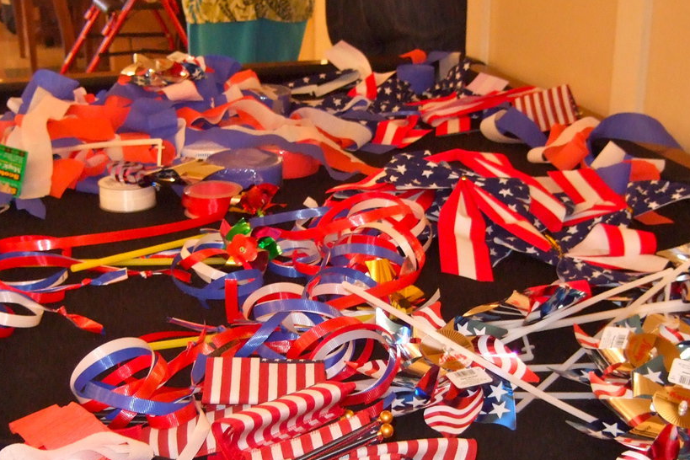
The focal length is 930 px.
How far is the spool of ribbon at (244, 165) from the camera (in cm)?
167.9
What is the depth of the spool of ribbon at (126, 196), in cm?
162.5
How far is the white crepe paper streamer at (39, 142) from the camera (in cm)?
175.3
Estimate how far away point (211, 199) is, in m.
1.57
